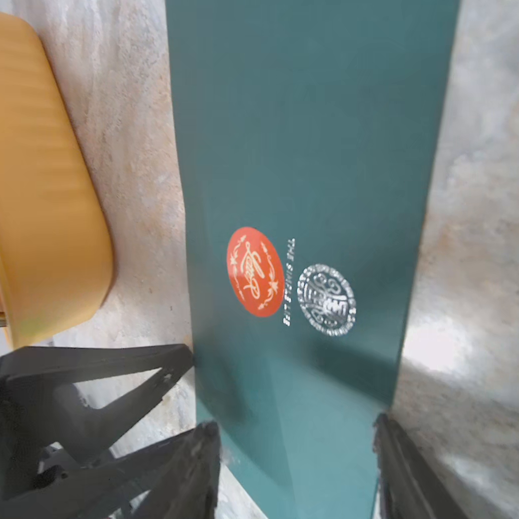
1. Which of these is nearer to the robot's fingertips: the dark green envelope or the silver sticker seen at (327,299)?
silver sticker
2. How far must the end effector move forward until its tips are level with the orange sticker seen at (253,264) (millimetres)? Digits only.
47
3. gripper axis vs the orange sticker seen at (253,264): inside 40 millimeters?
Yes
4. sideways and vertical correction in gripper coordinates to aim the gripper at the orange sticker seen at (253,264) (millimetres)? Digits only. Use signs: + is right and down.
(-16, -24)
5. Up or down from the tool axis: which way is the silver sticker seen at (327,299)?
up
